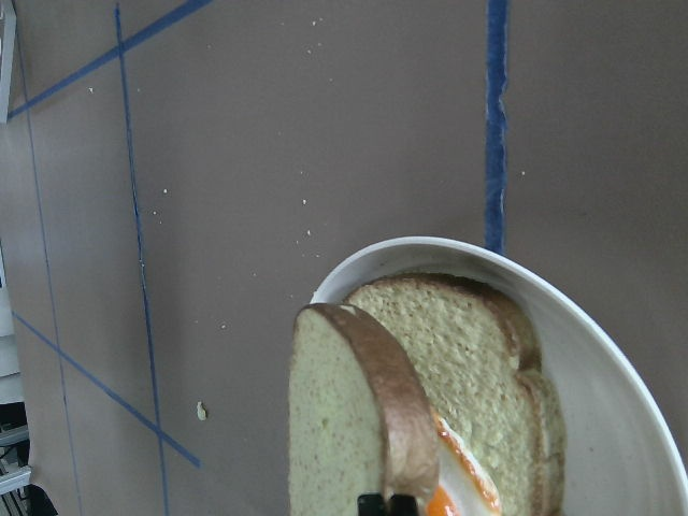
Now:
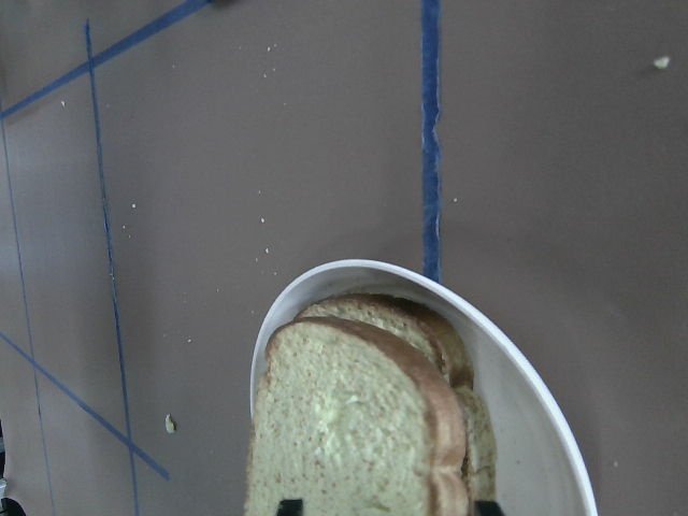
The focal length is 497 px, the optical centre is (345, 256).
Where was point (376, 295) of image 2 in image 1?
[435, 274]
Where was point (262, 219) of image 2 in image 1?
[304, 201]
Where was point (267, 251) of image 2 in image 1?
[309, 233]
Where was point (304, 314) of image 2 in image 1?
[354, 295]
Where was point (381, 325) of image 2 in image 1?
[441, 305]
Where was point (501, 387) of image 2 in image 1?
[574, 370]
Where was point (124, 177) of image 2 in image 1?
[155, 162]
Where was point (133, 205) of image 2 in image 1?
[165, 191]
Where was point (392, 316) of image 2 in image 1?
[455, 295]
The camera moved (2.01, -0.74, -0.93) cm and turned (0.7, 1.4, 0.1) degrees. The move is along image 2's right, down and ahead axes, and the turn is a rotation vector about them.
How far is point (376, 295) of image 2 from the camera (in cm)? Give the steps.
In image 1: (435, 274)
Lens distortion: small
Corrected for the turn = (435, 274) rotated by (-0.7, -1.4, -0.1) degrees = (423, 280)
Disparity in x = 423 - 376 = 47 px
Pixels from centre = 423 - 345 = 78 px
Depth = (focal length × move right - pixels from centre × move ahead) / disparity = (497 × 2.01 - 78 × (-0.93)) / 47 = (998.97 - (-72.54)) / 47 = 1071.51 / 47 = 22.8 cm
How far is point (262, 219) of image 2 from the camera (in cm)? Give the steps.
In image 1: (304, 201)
Lens distortion: small
Corrected for the turn = (304, 201) rotated by (-0.7, -1.4, -0.1) degrees = (292, 207)
Disparity in x = 292 - 262 = 30 px
Pixels from centre = 292 - 345 = -53 px
Depth = (focal length × move right - pixels from centre × move ahead) / disparity = (497 × 2.01 - (-53) × (-0.93)) / 30 = (998.97 - 49.29) / 30 = 949.68 / 30 = 31.7 cm
